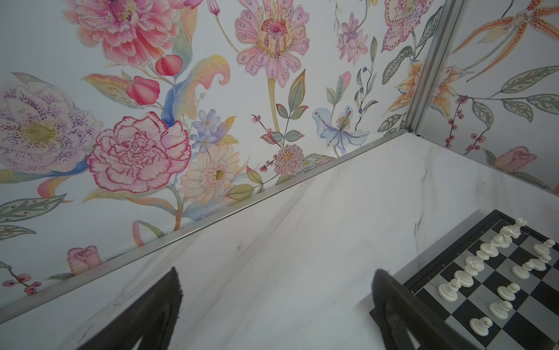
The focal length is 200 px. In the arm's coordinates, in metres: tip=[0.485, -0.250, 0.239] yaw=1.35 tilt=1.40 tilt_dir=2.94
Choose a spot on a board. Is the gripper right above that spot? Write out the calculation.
Board: pixel (505, 338)
Going straight down, the gripper lands: below the image
Gap right in the image ~ 0.254 m
Gap up in the image ~ 0.028 m
Image right, in the arm's axes = (cos(yaw), sin(yaw)) = (cos(1.35), sin(1.35)) = (0.219, 0.976)
Image up, in the arm's axes = (-sin(yaw), cos(yaw)) = (-0.976, 0.219)
Move = gap right * image right + gap up * image up = 0.254 * (0.219, 0.976) + 0.028 * (-0.976, 0.219) = (0.028, 0.254) m
Target = tip + move = (0.485, -0.250) + (0.028, 0.254) = (0.513, 0.004) m
Distance to move = sqrt(0.028**2 + 0.254**2) = 0.256 m
Lined up (within 0.02 m)? 0.256 >= 0.02, so no
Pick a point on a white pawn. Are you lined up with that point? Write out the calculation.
White pawn: pixel (499, 309)
Going straight down, the gripper lands: below the image
Gap right in the image ~ 0.271 m
Gap up in the image ~ 0.055 m
Image right, in the arm's axes = (cos(yaw), sin(yaw)) = (cos(1.35), sin(1.35)) = (0.219, 0.976)
Image up, in the arm's axes = (-sin(yaw), cos(yaw)) = (-0.976, 0.219)
Move = gap right * image right + gap up * image up = 0.271 * (0.219, 0.976) + 0.055 * (-0.976, 0.219) = (0.006, 0.277) m
Target = tip + move = (0.485, -0.250) + (0.006, 0.277) = (0.491, 0.027) m
Distance to move = sqrt(0.006**2 + 0.277**2) = 0.277 m
Lined up (within 0.02 m)? 0.277 >= 0.02, so no
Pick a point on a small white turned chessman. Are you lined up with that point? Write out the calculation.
Small white turned chessman: pixel (505, 292)
Going straight down, the gripper lands: below the image
Gap right in the image ~ 0.293 m
Gap up in the image ~ 0.073 m
Image right, in the arm's axes = (cos(yaw), sin(yaw)) = (cos(1.35), sin(1.35)) = (0.219, 0.976)
Image up, in the arm's axes = (-sin(yaw), cos(yaw)) = (-0.976, 0.219)
Move = gap right * image right + gap up * image up = 0.293 * (0.219, 0.976) + 0.073 * (-0.976, 0.219) = (-0.007, 0.302) m
Target = tip + move = (0.485, -0.250) + (-0.007, 0.302) = (0.478, 0.052) m
Distance to move = sqrt((-0.007)**2 + 0.302**2) = 0.302 m
Lined up (within 0.02 m)? 0.302 >= 0.02, so no
